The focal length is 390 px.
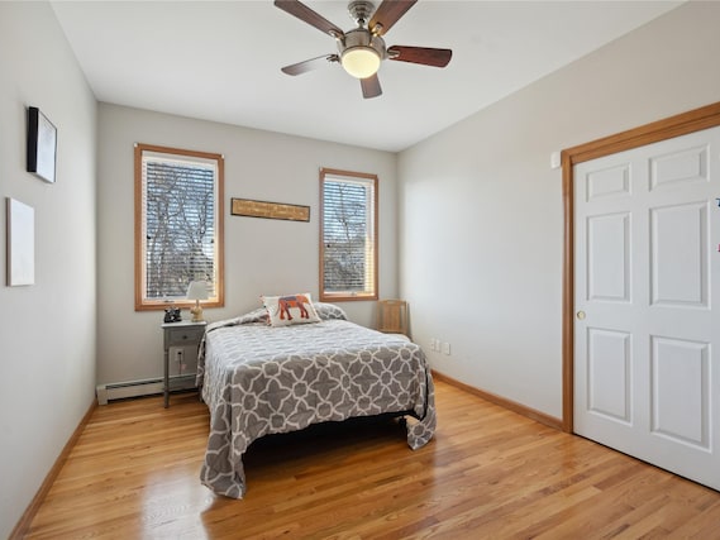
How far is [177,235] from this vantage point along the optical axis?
13.2ft

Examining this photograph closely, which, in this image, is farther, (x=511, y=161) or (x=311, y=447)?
(x=511, y=161)

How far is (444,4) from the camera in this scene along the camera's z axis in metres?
2.24

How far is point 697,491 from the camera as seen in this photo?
2.07 metres

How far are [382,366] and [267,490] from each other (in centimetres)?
102

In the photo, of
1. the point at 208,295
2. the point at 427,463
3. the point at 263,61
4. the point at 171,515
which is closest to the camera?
the point at 171,515

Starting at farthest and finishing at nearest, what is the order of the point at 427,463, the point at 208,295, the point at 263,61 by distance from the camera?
the point at 208,295
the point at 263,61
the point at 427,463

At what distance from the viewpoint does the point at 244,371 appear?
232 cm

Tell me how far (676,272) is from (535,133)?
4.98 ft

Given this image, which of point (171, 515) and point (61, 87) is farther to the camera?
point (61, 87)

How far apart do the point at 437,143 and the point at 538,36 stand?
6.15 ft

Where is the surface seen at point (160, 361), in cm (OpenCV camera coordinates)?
(-197, 90, 391)

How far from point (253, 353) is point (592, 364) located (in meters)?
2.40

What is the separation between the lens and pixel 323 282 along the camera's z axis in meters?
4.70

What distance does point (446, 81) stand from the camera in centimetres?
315

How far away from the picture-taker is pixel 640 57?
7.83ft

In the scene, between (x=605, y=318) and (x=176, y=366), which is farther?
(x=176, y=366)

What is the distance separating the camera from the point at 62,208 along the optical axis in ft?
8.45

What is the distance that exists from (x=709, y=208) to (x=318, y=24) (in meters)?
2.39

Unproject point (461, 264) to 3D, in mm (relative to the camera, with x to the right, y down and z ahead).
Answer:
(1062, -53, 3975)

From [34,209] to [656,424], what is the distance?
12.4 ft

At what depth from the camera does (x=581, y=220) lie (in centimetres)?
279

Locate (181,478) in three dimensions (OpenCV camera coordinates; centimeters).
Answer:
(-106, 124, 234)
